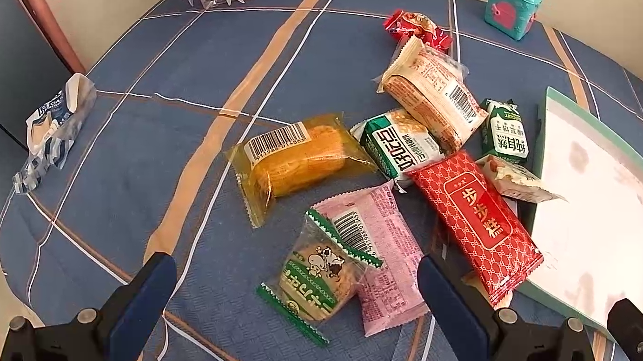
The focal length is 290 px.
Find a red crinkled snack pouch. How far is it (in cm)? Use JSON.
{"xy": [486, 228], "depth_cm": 15.9}
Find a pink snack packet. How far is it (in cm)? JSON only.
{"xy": [367, 218], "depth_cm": 18.7}
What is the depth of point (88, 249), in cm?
24.2
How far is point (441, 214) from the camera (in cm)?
17.5
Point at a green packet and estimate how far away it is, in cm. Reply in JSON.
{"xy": [323, 272], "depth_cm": 17.1}
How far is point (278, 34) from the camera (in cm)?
36.3
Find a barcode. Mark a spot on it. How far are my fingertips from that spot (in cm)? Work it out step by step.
Where the fingertips would meet: at (294, 247), depth ≈ 13.1 cm
Barcode: at (281, 138), depth ≈ 21.6 cm
Forward = object depth - fingertip depth = 21.6 - 13.1 = 8.5 cm
Right of the fingertips ≈ -1.0 cm
Down from the fingertips ≈ -6.1 cm
Distance = √(forward² + right² + down²) = √(8.5² + (-1.0)² + (-6.1)²) = 10.5 cm
